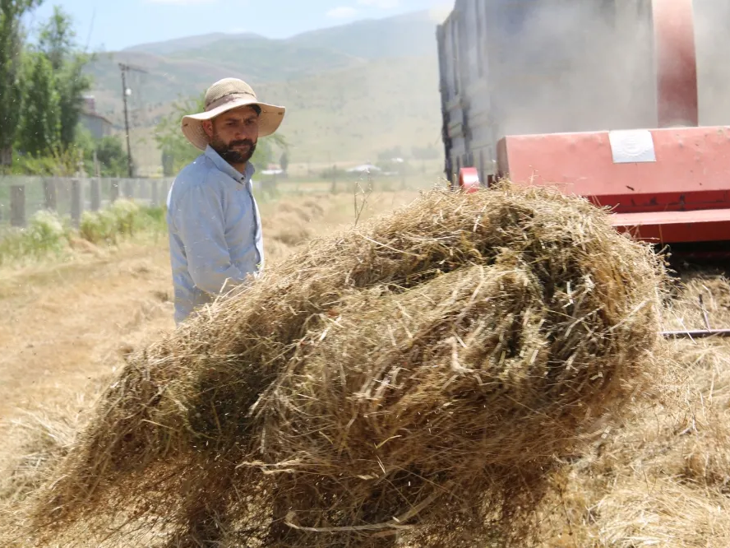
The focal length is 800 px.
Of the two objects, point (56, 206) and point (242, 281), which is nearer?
point (242, 281)

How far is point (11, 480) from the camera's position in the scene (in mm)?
4236

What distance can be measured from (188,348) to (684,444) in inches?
91.4

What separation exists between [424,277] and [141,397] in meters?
1.12

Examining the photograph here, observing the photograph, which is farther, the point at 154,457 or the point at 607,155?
the point at 607,155

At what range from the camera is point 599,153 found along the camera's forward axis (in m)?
5.17

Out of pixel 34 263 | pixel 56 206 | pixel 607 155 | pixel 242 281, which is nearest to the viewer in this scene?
pixel 242 281

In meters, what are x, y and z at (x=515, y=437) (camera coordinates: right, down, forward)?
(0.48, 0.52, 2.56)

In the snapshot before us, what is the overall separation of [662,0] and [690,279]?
232cm

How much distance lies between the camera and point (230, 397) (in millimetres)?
2906

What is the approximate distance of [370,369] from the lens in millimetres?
2514

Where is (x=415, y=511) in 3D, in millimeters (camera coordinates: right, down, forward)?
(171, 802, 2705)

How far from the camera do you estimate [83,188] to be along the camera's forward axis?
18556 mm

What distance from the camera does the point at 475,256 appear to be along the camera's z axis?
2.77m

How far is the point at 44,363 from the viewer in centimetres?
747

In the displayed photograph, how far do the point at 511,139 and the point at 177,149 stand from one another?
27780mm

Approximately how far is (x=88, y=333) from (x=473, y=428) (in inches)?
279

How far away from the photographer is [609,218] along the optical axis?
2994 millimetres

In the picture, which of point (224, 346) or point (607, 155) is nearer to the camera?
point (224, 346)

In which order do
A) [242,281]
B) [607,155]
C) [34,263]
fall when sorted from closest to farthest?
[242,281] < [607,155] < [34,263]

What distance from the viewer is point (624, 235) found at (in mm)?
2989

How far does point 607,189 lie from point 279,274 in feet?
8.99

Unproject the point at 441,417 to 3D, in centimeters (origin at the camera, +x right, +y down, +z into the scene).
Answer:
(24, 45, 249)
